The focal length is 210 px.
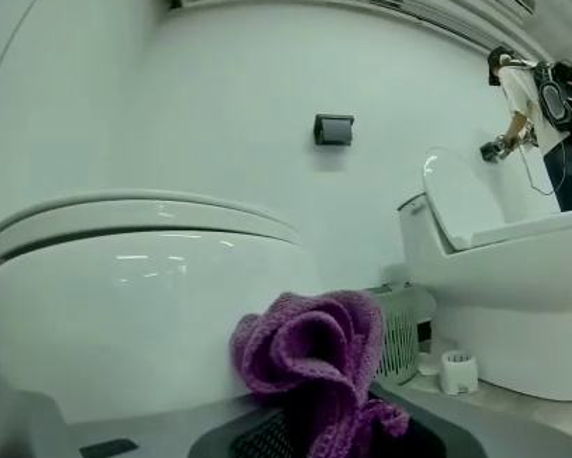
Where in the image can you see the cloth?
[316, 389]

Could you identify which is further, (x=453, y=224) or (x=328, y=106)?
(x=328, y=106)

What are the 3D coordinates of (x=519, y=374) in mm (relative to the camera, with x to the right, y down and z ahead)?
(559, 334, 236)

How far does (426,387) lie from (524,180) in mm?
1814

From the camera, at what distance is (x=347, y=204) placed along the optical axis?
3.102 ft

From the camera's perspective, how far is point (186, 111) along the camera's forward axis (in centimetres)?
108.1

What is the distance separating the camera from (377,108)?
3.615 feet

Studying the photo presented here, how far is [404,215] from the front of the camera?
703 millimetres

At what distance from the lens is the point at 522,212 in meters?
0.958

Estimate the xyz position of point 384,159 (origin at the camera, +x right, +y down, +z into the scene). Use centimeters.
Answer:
(48.2, -37.5, 101.2)

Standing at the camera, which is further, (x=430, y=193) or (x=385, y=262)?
(x=385, y=262)

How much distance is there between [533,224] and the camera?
9.67 inches

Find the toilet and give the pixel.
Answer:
(139,290)

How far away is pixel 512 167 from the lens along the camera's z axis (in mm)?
1057

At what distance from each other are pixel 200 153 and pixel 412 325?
3.717ft

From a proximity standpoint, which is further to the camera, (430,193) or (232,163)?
(232,163)

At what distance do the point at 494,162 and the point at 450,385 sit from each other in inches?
60.68

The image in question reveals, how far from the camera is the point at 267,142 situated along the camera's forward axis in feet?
3.369

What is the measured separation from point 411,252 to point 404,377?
43.5 centimetres
